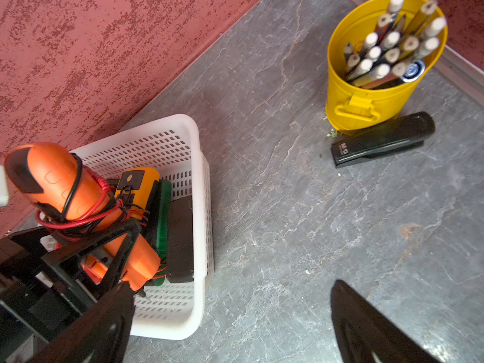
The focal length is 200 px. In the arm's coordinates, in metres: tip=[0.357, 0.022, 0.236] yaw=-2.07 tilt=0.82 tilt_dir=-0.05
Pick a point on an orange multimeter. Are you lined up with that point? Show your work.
Orange multimeter: pixel (67, 181)
Where the gripper would land if lowered straight down: (296, 254)
Offset right in the image: about -0.149 m
Offset up in the image: about 0.065 m
Image right, in the arm's axes = (cos(yaw), sin(yaw)) = (cos(-2.07), sin(-2.07)) = (-0.479, -0.878)
Image up, in the arm's axes = (-sin(yaw), cos(yaw)) = (0.878, -0.479)
Move = offset right * image right + offset up * image up = -0.149 * (-0.479, -0.878) + 0.065 * (0.878, -0.479) = (0.128, 0.100) m
Goal = tip + move = (0.357, 0.022) + (0.128, 0.100) = (0.485, 0.122) m
Length of the move = sqrt(0.128^2 + 0.100^2) = 0.162 m
Lined up (within 0.02 m)? 0.162 >= 0.02, so no
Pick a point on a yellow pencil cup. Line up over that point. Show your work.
Yellow pencil cup: pixel (374, 94)
Where the gripper would land if lowered straight down: (296, 254)
Offset right in the image: about 0.096 m
Offset up in the image: about 0.144 m
Image right, in the arm's axes = (cos(yaw), sin(yaw)) = (cos(-2.07), sin(-2.07)) = (-0.479, -0.878)
Image up, in the arm's axes = (-sin(yaw), cos(yaw)) = (0.878, -0.479)
Move = offset right * image right + offset up * image up = 0.096 * (-0.479, -0.878) + 0.144 * (0.878, -0.479) = (0.080, -0.153) m
Goal = tip + move = (0.357, 0.022) + (0.080, -0.153) = (0.437, -0.131) m
Length of the move = sqrt(0.080^2 + (-0.153)^2) = 0.173 m
Lined up before the move (within 0.02 m)? 0.173 >= 0.02, so no
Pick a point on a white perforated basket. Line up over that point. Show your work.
White perforated basket: pixel (202, 188)
Where the gripper would land if lowered straight down: (296, 254)
Offset right in the image: about -0.092 m
Offset up in the image: about 0.076 m
Image right, in the arm's axes = (cos(yaw), sin(yaw)) = (cos(-2.07), sin(-2.07)) = (-0.479, -0.878)
Image up, in the arm's axes = (-sin(yaw), cos(yaw)) = (0.878, -0.479)
Move = offset right * image right + offset up * image up = -0.092 * (-0.479, -0.878) + 0.076 * (0.878, -0.479) = (0.111, 0.044) m
Goal = tip + move = (0.357, 0.022) + (0.111, 0.044) = (0.468, 0.066) m
Length of the move = sqrt(0.111^2 + 0.044^2) = 0.119 m
Lined up before the move (within 0.02 m)? 0.119 >= 0.02, so no
